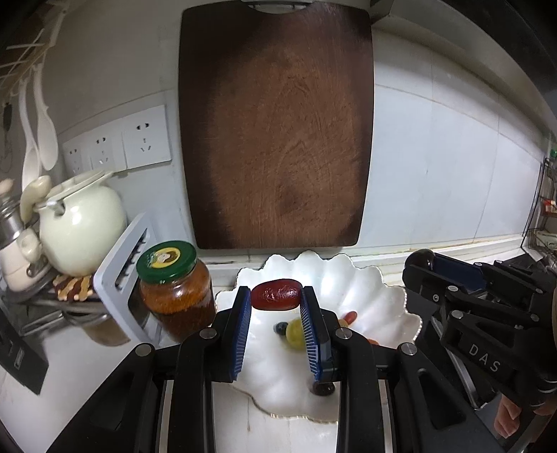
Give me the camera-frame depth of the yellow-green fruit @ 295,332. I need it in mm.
262 mm
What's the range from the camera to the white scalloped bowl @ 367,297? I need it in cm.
33.4 cm
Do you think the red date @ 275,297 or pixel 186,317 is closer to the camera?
The red date @ 275,297
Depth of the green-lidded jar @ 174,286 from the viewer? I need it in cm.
23.1 cm
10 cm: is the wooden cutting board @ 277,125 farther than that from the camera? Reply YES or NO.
YES
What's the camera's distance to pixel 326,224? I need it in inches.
13.2 in
